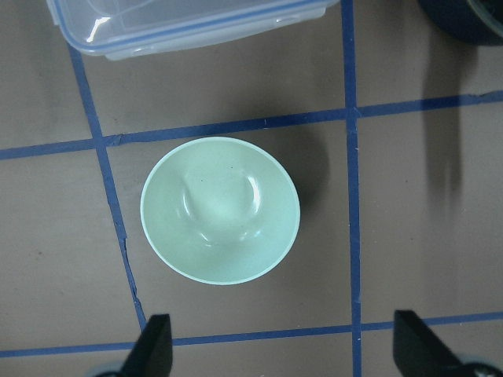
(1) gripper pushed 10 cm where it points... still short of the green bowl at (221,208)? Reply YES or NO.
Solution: YES
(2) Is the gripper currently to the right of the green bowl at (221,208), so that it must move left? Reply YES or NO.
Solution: YES
